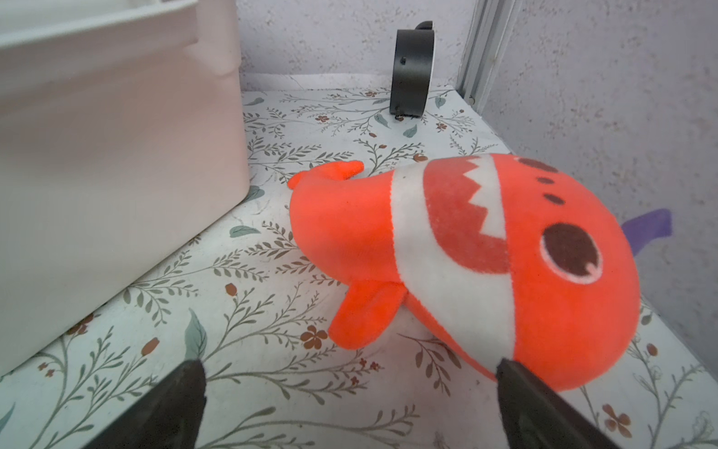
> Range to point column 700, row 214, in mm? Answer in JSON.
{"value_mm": 237}
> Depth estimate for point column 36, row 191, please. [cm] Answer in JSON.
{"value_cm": 12.3}
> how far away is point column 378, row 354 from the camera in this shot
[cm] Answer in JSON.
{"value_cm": 18.3}
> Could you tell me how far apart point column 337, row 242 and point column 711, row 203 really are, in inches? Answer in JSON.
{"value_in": 11.1}
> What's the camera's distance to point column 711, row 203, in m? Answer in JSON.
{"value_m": 0.231}
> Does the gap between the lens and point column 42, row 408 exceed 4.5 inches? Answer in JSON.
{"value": true}
